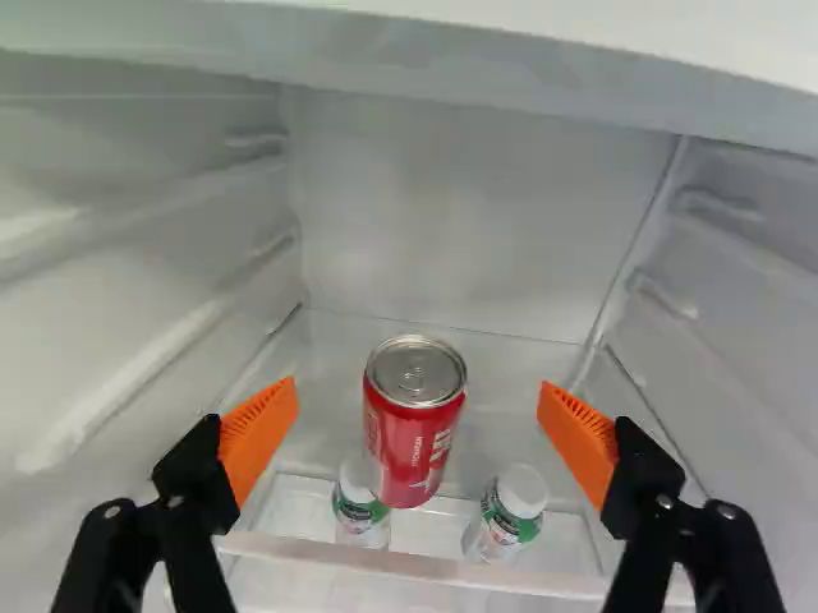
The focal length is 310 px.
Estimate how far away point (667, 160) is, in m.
0.280
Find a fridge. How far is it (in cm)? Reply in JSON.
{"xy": [253, 190], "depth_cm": 25.1}
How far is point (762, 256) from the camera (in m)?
0.205
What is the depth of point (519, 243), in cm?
32.8
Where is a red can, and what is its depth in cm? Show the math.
Pixel: (416, 373)
Edges: (364, 421), (456, 421)
Size in the image = 456 - 364 = 92 px
Actual size: about 4.9 cm
Distance from the camera = focal length * actual size / size in the image = 310 * 4.9 / 92 = 16.5 cm
